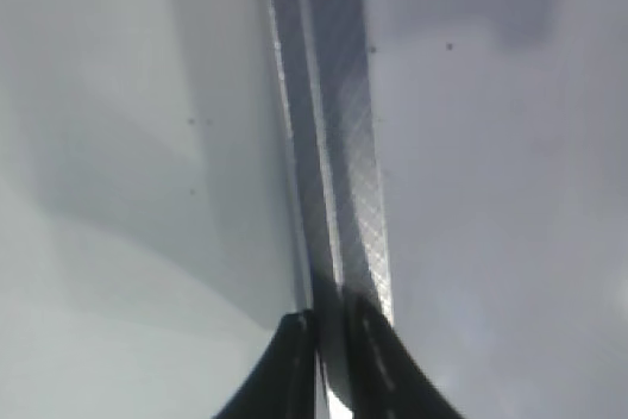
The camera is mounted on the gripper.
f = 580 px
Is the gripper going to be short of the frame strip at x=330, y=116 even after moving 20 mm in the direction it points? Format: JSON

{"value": false}

